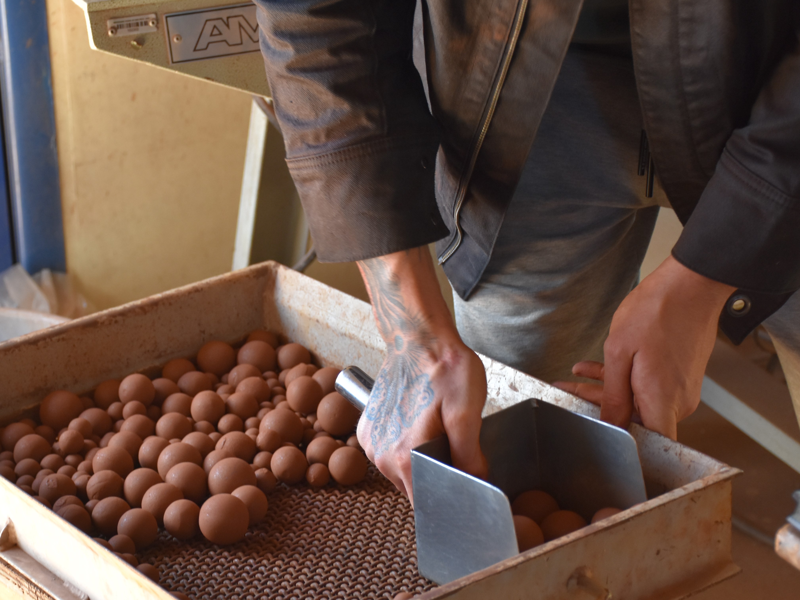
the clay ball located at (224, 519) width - 1.6 inches
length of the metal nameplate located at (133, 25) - 1.9 inches
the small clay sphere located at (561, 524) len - 1.3 inches
